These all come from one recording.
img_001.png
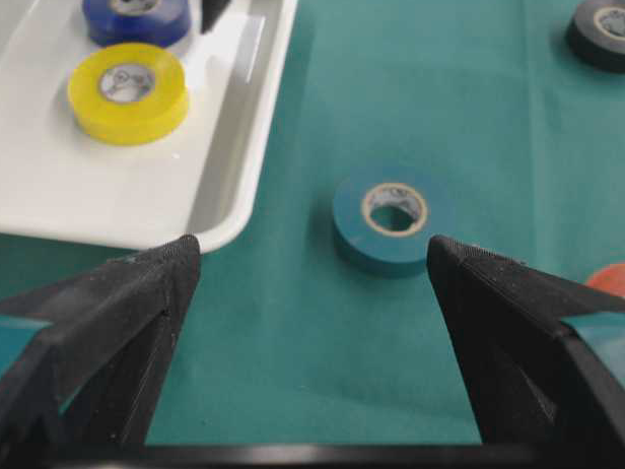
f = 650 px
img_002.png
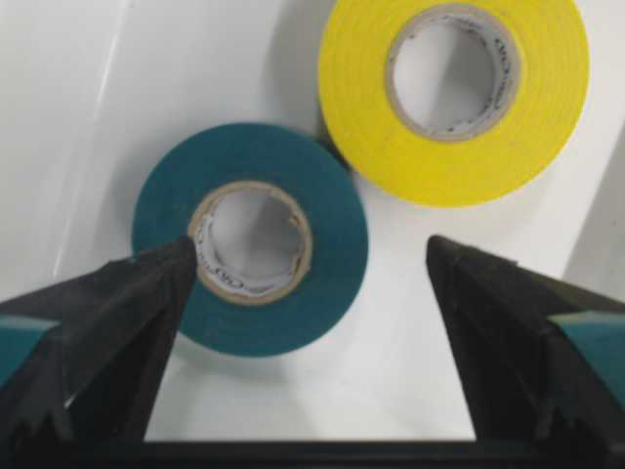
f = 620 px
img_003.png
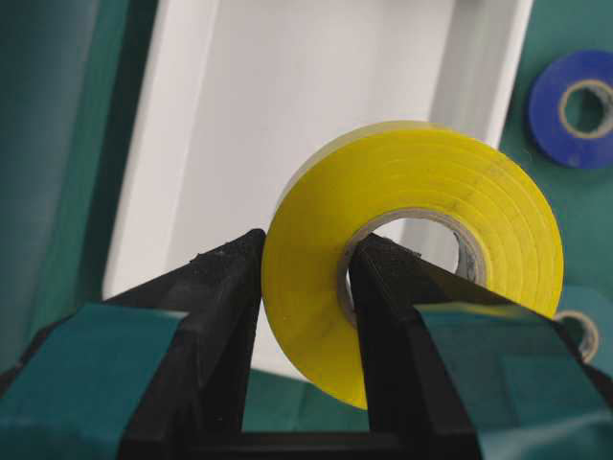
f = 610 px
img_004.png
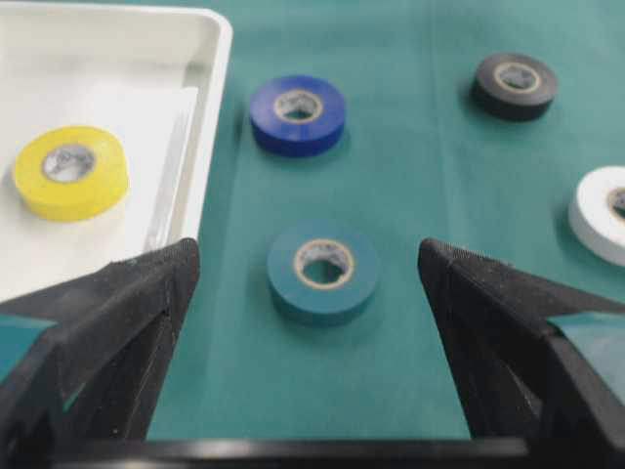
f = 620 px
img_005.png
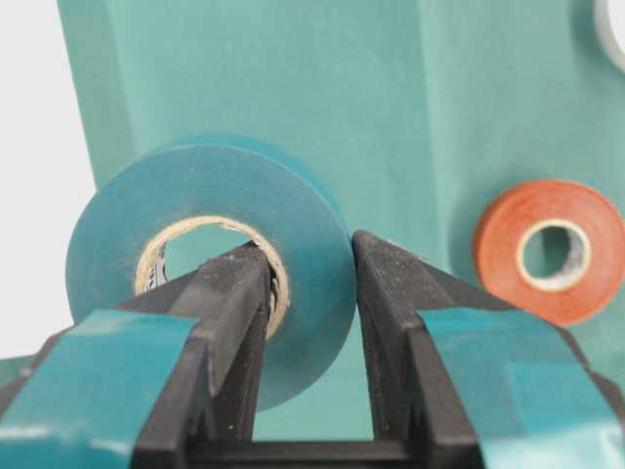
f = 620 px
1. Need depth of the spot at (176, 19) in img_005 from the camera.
0.323 m
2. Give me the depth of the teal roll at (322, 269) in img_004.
0.409 m
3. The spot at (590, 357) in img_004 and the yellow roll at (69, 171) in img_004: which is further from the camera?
The yellow roll at (69, 171) in img_004
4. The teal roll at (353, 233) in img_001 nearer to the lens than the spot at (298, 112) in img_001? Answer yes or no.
Yes
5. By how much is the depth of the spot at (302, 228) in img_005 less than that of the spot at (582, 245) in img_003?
0.274 m
